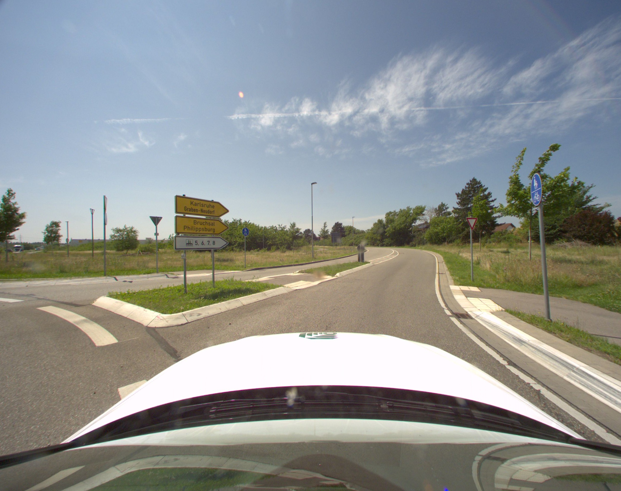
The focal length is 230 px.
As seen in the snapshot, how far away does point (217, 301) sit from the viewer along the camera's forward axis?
565cm

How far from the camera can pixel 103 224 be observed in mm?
11097

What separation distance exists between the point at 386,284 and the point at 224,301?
6.11m

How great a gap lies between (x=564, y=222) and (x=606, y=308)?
3695 centimetres

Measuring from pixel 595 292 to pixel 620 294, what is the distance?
0.61 meters

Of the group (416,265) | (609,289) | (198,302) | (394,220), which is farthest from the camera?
(394,220)

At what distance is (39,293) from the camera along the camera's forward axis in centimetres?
783

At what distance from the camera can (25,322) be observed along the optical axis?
15.2 ft

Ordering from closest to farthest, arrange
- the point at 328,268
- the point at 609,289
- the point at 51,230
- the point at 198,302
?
the point at 198,302 < the point at 609,289 < the point at 328,268 < the point at 51,230

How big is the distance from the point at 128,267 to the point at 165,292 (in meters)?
11.5

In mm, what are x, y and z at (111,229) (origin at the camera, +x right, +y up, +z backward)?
(-53044, 3736, -60462)

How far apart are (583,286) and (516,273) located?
196cm

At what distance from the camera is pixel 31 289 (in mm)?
8709

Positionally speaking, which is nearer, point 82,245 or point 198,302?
point 198,302

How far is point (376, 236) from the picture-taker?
261ft

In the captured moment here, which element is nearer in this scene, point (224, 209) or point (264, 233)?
point (224, 209)

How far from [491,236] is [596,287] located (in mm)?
46605

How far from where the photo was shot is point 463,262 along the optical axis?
1705 cm

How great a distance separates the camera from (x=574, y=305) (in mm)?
6061

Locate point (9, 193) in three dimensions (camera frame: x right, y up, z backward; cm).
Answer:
(-2069, 340, -1574)

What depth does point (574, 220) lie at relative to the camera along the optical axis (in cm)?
3034

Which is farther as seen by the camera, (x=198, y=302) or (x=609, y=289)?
(x=609, y=289)

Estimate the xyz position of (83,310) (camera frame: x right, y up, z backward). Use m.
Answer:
(-5.52, -1.56, -5.54)
